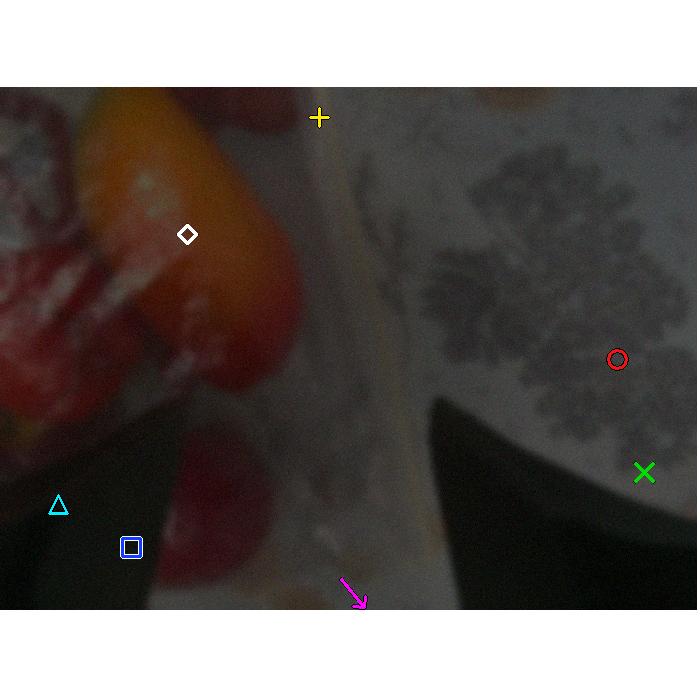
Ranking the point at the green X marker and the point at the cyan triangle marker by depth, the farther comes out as the point at the green X marker.
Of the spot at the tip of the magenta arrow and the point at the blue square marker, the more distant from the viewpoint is the spot at the tip of the magenta arrow.
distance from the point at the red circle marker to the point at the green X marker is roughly 1.8 inches
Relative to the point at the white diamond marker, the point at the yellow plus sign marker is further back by 1.8 inches.
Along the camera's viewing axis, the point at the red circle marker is 8.7 inches out.
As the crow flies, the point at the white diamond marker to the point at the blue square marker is 4.4 inches.
